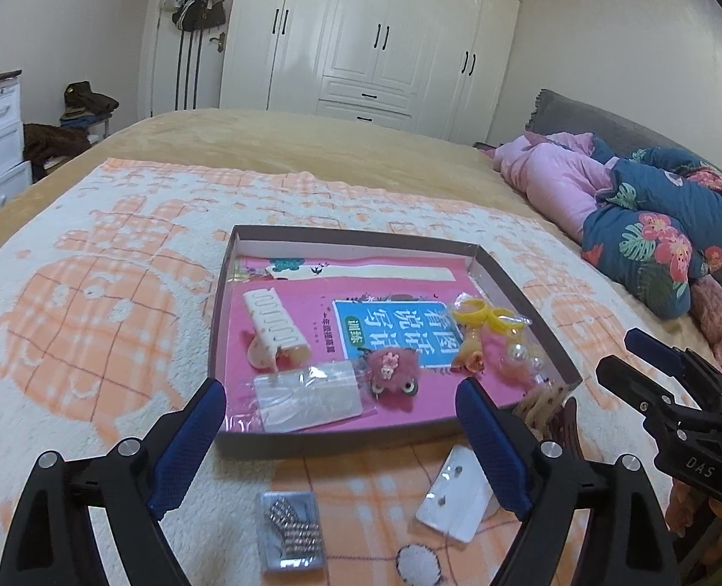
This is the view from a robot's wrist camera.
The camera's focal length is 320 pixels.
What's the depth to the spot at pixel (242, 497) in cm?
around 14.3cm

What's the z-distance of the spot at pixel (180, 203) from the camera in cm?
around 38.9cm

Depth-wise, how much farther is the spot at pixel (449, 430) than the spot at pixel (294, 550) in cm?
around 8.2cm

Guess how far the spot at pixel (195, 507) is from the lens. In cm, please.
around 12.8cm

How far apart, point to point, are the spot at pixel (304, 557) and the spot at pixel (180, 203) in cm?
around 44.0cm

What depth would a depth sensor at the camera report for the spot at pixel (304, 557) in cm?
around 11.1cm

